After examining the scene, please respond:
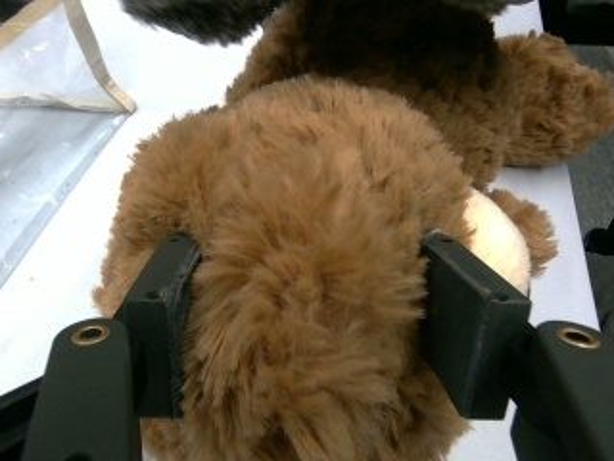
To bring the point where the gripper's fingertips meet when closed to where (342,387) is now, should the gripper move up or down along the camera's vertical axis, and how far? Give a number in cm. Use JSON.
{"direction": "down", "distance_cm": 2.0}

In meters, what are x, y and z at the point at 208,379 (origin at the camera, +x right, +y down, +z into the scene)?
(-0.018, 0.027, 0.074)

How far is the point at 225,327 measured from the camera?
76mm

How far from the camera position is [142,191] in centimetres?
10.4

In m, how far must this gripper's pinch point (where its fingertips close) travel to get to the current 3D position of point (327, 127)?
0.038

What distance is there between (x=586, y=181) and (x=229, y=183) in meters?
1.283

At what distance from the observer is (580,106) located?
0.231 metres

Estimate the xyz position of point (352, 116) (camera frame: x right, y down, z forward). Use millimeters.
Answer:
(13, -34, 126)

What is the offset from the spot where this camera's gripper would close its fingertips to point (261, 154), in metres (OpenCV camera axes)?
(-0.012, -0.028, 0.001)

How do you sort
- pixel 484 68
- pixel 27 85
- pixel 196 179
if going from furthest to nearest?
1. pixel 27 85
2. pixel 484 68
3. pixel 196 179

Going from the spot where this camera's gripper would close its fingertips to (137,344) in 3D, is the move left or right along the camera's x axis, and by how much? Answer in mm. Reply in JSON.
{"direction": "left", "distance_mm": 27}

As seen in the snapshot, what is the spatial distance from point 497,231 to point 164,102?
0.284 metres

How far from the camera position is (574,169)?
1.172m

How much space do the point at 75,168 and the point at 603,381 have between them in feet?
1.015

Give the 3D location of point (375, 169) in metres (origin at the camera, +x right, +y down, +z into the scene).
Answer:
(0.018, -0.016, 0.112)

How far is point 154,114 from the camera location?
1.040ft

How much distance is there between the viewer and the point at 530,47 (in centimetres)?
22.6

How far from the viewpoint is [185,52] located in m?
0.372

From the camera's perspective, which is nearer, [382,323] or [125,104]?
[382,323]

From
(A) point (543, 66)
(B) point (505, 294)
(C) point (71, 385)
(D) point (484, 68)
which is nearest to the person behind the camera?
(C) point (71, 385)

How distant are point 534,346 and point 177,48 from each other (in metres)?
0.394

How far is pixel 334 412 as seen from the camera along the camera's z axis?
0.240 ft

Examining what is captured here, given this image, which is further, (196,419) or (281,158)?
(281,158)

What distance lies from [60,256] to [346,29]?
19.9cm

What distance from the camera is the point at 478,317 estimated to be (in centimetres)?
7.2

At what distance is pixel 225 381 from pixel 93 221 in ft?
0.712

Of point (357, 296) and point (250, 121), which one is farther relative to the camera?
point (250, 121)
